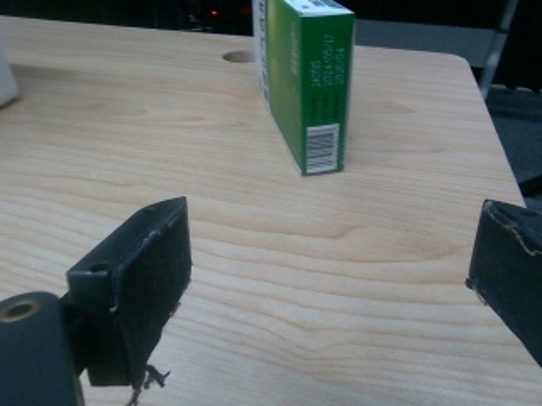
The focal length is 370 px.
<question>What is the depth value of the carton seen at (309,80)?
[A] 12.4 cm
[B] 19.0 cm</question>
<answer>B</answer>
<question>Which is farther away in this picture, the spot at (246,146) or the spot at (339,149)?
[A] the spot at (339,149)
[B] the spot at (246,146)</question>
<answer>B</answer>
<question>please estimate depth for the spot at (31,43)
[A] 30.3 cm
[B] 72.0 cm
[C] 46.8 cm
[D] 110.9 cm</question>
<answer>C</answer>
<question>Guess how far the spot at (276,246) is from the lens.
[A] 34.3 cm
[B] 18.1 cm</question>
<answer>B</answer>
